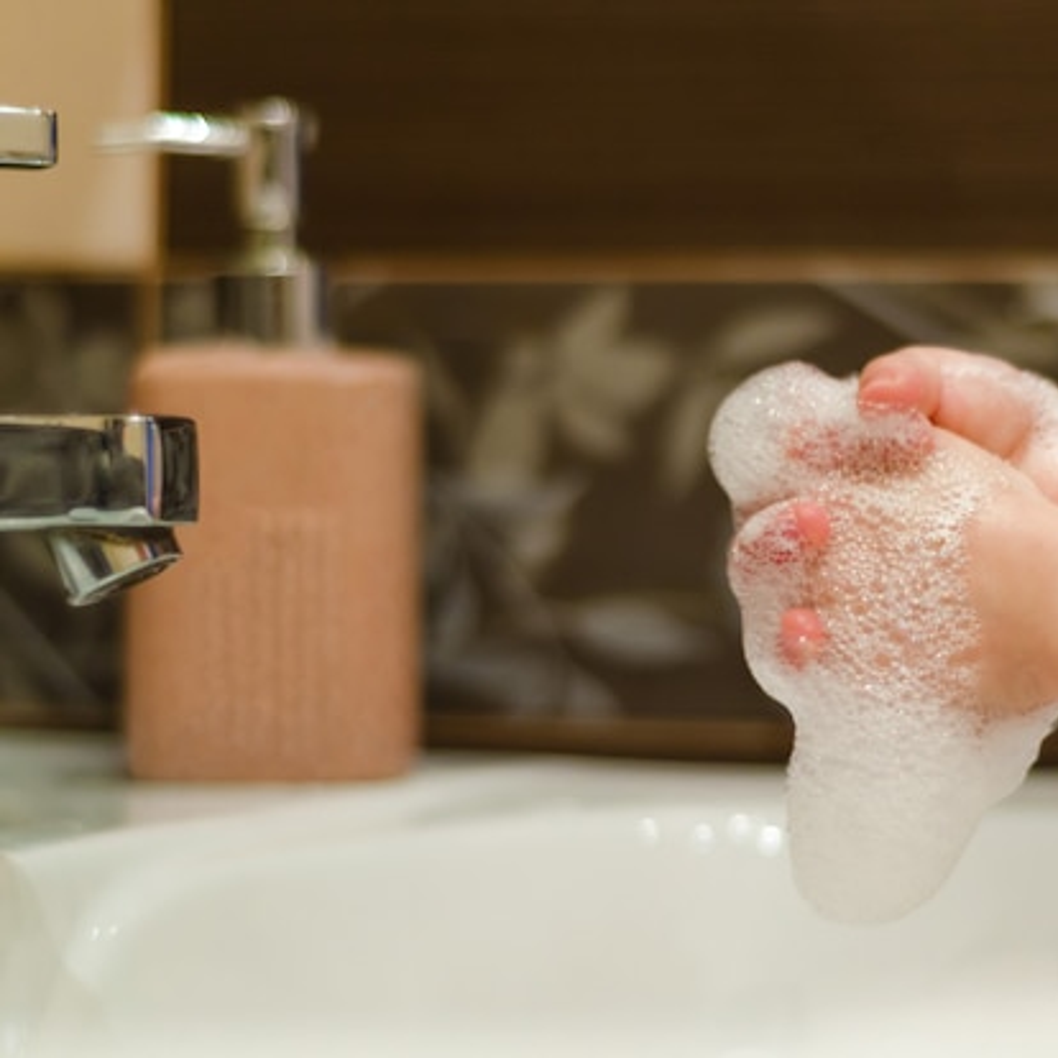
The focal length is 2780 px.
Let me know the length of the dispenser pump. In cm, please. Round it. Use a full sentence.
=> The longest measurement of the dispenser pump is around 6 cm.
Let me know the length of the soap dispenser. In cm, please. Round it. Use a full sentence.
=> The longest measurement of the soap dispenser is around 18 cm.
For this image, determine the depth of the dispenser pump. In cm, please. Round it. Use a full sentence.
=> The dispenser pump sits 73 cm from the camera.
